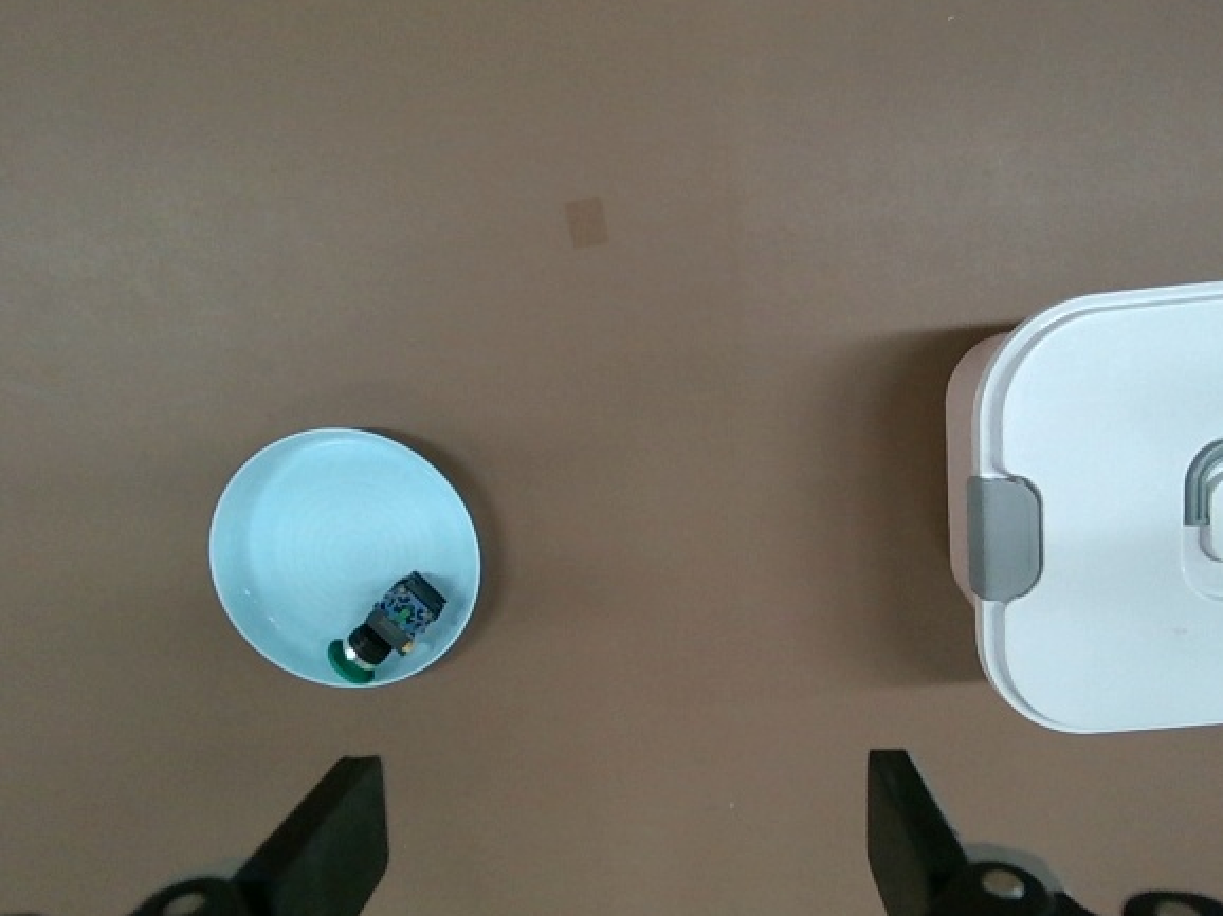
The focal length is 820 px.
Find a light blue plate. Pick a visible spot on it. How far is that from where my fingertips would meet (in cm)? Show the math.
Where the fingertips would meet: at (632, 769), depth ≈ 16.4 cm
Light blue plate: at (331, 513), depth ≈ 57.2 cm
Forward = object depth - fingertip depth = 57.2 - 16.4 = 40.8 cm
Right of the fingertips ≈ -23.6 cm
Down from the fingertips ≈ -2.5 cm
Distance = √(forward² + right² + down²) = √(40.8² + (-23.6)² + (-2.5)²) = 47.2 cm
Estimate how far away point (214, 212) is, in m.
0.539
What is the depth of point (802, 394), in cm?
56.2
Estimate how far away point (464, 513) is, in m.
0.560
